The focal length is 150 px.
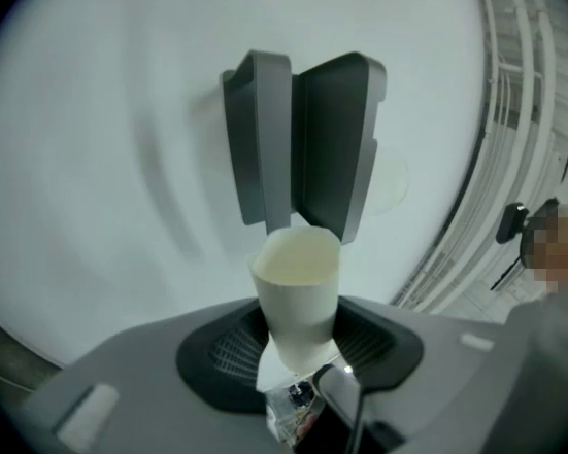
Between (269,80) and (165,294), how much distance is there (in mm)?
288

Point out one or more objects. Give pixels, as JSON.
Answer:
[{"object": "empty tube", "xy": [296, 275]}]

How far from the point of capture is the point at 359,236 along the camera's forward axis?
32.1 cm

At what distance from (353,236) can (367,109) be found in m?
0.11

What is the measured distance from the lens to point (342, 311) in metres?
0.09

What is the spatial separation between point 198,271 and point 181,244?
0.05 meters

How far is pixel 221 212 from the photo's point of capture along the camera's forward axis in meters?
0.17

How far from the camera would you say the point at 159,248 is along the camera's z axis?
165 millimetres

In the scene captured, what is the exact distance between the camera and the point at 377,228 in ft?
1.10

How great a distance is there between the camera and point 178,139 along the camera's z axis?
11.8 cm

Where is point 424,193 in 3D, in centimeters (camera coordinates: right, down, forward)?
(41.8, -9.9, 35.5)

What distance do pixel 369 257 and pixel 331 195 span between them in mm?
354

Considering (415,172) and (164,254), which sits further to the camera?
(415,172)

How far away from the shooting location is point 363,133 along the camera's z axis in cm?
8.7

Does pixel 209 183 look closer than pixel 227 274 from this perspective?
Yes

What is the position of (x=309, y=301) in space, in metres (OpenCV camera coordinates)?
(0.012, 0.037, 0.073)

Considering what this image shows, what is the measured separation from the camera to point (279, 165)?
8.8 centimetres

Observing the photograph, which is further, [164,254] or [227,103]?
[164,254]
